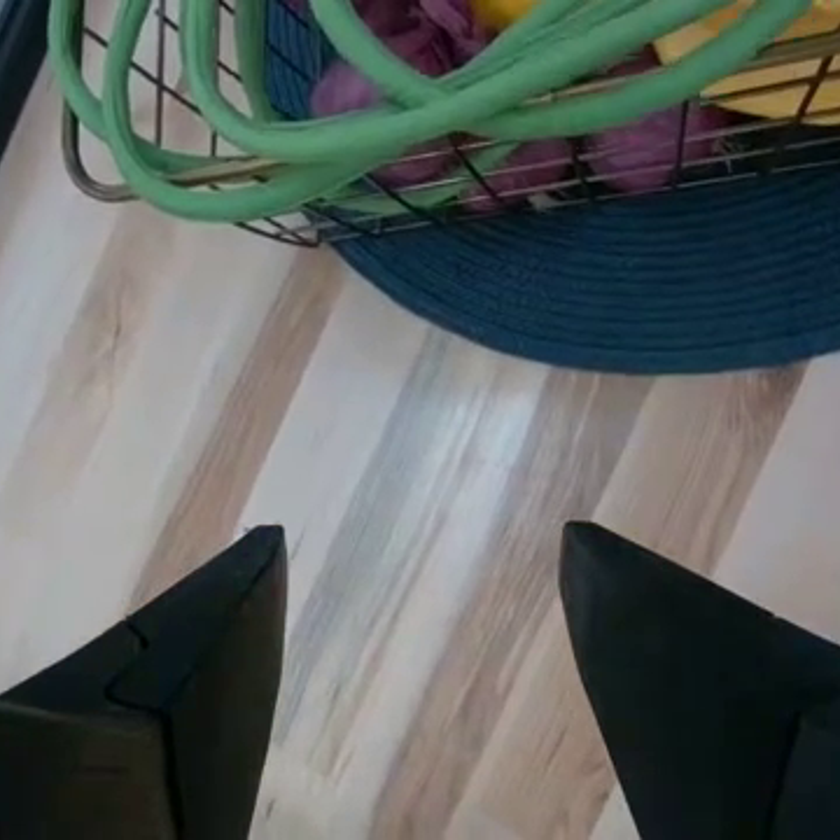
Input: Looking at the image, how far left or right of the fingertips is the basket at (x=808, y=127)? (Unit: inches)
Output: 5.4in right.
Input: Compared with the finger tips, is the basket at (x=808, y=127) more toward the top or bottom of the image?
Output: Top.
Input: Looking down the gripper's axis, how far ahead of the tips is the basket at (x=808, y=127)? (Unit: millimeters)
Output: 165mm.
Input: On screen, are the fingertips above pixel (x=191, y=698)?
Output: Yes.
